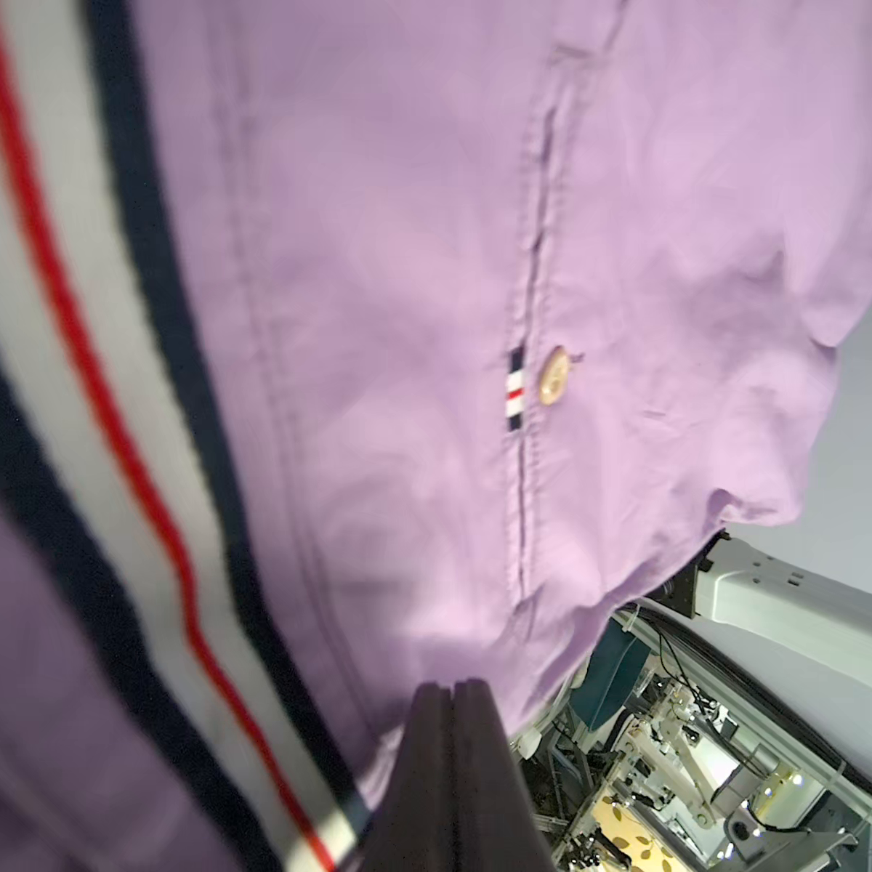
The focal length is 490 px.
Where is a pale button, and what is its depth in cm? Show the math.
Location: (558, 365)
Opposite edges: (548, 404), (560, 347)
Span in the image = √((560 - 548)² + (404 - 347)²) = 58 px
Actual span ≈ 1.3 cm
Depth = focal length × actual span / span in the image = 490 × 1.3 / 58 = 11.0 cm
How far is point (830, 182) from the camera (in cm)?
16.2
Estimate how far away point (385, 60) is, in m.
0.05
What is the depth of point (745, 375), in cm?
19.2
